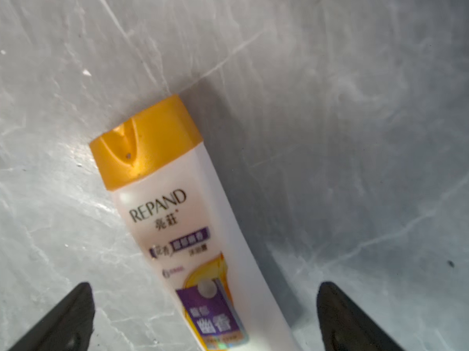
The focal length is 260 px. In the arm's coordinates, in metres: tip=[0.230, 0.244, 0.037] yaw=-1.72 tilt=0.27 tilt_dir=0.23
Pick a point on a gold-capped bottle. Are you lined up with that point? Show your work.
Gold-capped bottle: at (195, 243)
Where the gripper would land: (207, 296)
Offset right in the picture ≈ -0.004 m
Offset up in the picture ≈ 0.020 m
Picture right, in the arm's axes = (cos(yaw), sin(yaw)) = (cos(-1.72), sin(-1.72)) = (-0.149, -0.989)
Picture up, in the arm's axes = (-sin(yaw), cos(yaw)) = (0.989, -0.149)
Move = offset right × picture right + offset up × picture up = -0.004 × (-0.149, -0.989) + 0.020 × (0.989, -0.149) = (0.020, 0.001) m
Goal = tip + move = (0.230, 0.244) + (0.020, 0.001) = (0.250, 0.245) m
Length of the move = √(0.020² + 0.001²) = 0.02002 m
Lined up (within 0.02 m)? 0.02002 ≥ 0.02, so no
